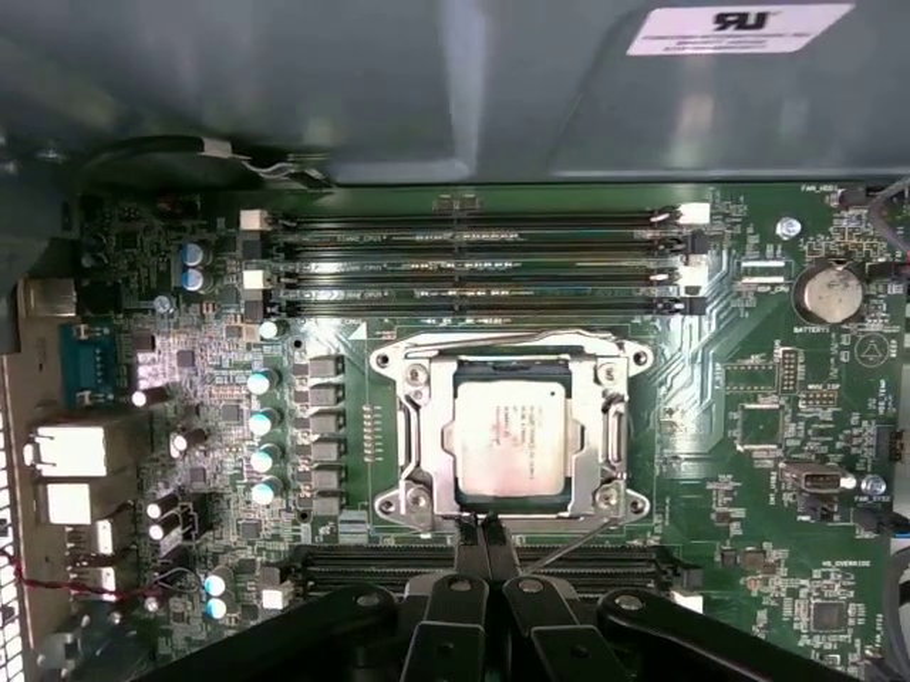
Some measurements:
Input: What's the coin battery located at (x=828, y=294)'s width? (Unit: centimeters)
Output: 2.3 cm
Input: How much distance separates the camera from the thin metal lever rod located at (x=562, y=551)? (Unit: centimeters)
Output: 20.4 cm
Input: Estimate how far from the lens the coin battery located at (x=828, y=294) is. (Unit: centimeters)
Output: 19.6 cm
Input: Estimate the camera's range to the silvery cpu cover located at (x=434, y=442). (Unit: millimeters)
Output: 204 mm
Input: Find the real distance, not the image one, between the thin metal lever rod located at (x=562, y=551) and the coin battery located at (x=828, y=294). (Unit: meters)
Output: 0.131 m
